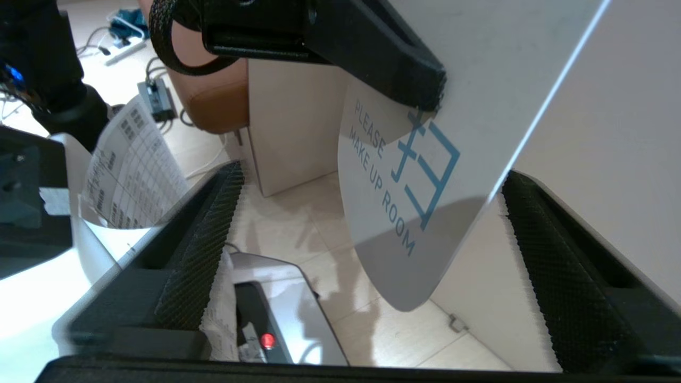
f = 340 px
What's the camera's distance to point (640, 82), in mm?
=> 338 mm
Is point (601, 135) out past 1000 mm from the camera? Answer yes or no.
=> no
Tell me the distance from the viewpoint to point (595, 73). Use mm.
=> 363 mm
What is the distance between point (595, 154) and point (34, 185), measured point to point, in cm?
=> 52.9 cm
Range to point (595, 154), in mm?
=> 410 mm
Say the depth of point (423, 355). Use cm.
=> 86.5 cm
